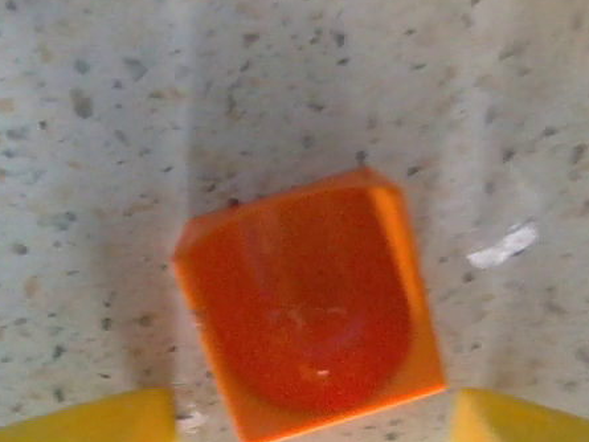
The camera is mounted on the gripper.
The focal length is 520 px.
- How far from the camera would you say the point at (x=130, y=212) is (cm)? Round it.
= 8
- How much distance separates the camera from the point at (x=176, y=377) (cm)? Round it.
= 9
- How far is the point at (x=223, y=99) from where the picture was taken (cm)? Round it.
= 8
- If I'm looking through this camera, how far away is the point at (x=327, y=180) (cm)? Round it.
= 8
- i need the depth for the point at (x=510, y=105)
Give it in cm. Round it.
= 8
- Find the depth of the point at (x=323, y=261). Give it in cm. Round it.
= 8
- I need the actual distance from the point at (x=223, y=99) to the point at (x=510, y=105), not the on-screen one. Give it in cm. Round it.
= 5
